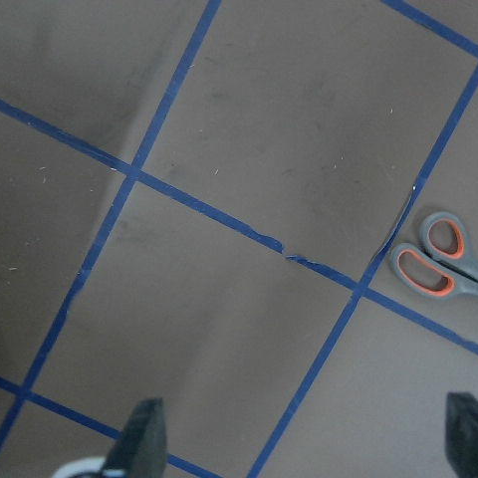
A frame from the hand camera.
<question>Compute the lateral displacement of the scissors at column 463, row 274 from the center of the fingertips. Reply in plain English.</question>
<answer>Something like 0.171 metres right.</answer>
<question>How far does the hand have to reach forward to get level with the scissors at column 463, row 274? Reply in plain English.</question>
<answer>I'd say 0.282 metres.</answer>
